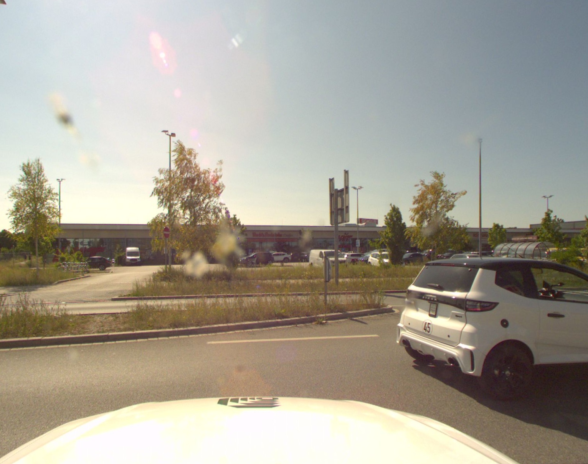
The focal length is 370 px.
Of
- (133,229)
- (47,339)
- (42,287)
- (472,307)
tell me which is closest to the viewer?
(472,307)

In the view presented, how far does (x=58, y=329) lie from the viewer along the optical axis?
6.17 m

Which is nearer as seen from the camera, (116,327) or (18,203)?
(116,327)

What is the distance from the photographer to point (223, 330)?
6.74 metres

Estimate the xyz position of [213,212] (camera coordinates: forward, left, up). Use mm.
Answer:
(20248, 4524, 1045)

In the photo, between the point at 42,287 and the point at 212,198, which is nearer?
the point at 42,287

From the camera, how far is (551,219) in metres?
48.6

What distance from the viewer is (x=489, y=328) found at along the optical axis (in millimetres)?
4154

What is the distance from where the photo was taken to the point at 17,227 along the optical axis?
18061 mm

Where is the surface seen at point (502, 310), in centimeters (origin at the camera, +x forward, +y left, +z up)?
(422, -216, -83)

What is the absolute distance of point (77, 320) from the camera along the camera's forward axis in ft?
23.1

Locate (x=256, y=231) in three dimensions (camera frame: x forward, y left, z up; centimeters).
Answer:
(7004, 735, 11)

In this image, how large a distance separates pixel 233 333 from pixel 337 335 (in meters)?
1.87

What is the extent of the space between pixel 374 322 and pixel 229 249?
2250 cm

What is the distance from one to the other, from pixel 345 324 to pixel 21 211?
64.2 feet

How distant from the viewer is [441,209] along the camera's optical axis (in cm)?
2436

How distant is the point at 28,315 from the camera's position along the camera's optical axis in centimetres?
679

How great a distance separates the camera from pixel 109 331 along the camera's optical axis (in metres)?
6.17

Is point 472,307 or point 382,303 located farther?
point 382,303

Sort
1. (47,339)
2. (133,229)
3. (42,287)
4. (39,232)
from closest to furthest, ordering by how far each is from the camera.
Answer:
(47,339) < (42,287) < (39,232) < (133,229)

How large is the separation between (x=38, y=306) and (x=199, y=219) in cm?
1354

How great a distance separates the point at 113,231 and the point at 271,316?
2361 inches

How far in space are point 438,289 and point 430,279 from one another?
0.15 metres
